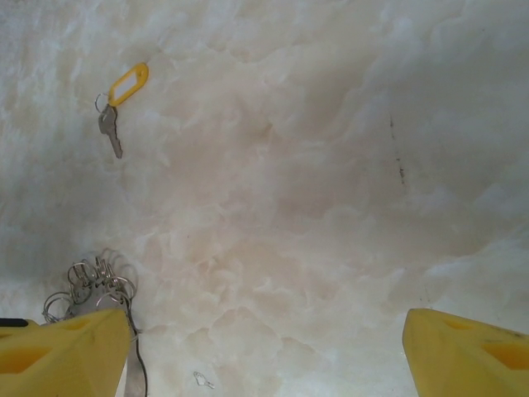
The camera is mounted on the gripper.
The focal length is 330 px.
Operator: Which half of the picture (left or right) would you mask so that the yellow tag located at (x=128, y=83) disappears?
Robot: Left
Operator: If you covered the left half of this photo with your hand, would most of the yellow tag located at (x=128, y=83) still be visible?
Robot: No
Operator: After spinning the image half a turn, is the key located at (x=111, y=132) on the left-hand side?
Robot: No
Operator: Scanning the image from right to left, would you reach the key located at (x=111, y=132) after or before the gripper?
Robot: After
